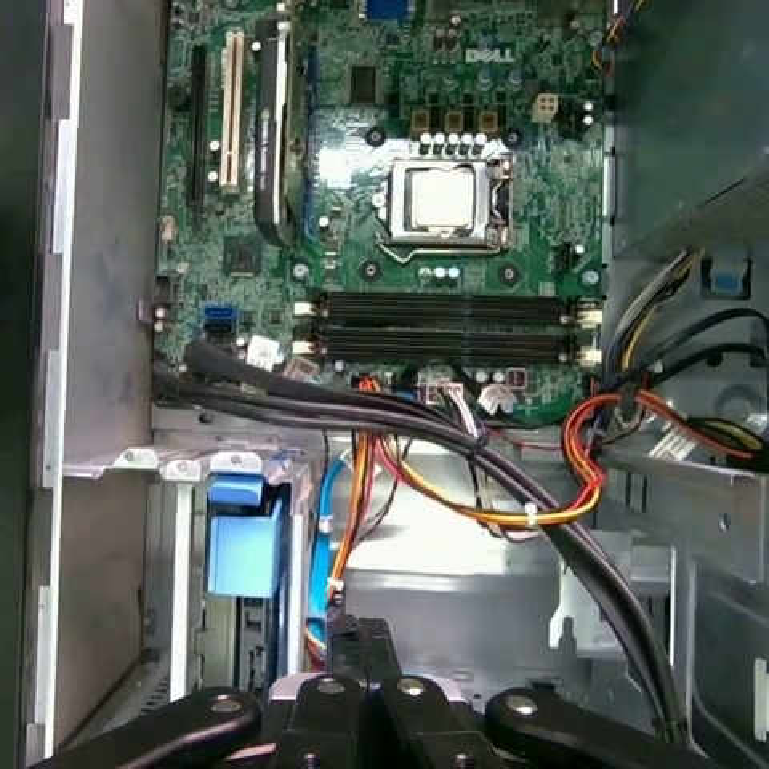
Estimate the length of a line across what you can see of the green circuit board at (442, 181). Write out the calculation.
Physical size ~ 24.4 cm
Opposite edges: (162, 181), (601, 181)
Size in the image = 601 - 162 = 439 px
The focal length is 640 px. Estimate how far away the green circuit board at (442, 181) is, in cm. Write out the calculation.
Distance from the camera = focal length * physical size / size in the image = 640 * 24.4 / 439 = 35.6 cm
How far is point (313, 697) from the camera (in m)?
0.106
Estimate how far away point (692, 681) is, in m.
0.240
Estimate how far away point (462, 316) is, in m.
0.341
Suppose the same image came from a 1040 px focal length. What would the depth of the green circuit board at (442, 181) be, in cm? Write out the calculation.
Distance from the camera = focal length * physical size / size in the image = 1040 * 24.4 / 439 = 57.8 cm
